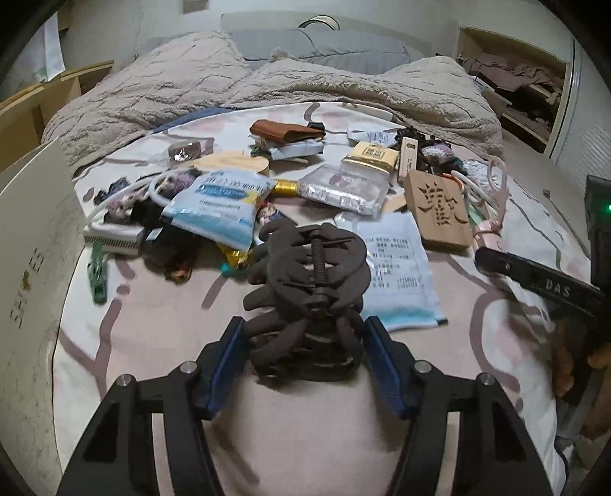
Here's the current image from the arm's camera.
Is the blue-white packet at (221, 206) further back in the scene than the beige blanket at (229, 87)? No
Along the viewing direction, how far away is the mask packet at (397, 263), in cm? 15.5 centimeters
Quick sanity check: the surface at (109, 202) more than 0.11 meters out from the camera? Yes
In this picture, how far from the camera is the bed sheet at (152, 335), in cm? 12.2 centimeters
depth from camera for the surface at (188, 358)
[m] 0.116 meters
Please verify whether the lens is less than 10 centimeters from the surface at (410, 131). No
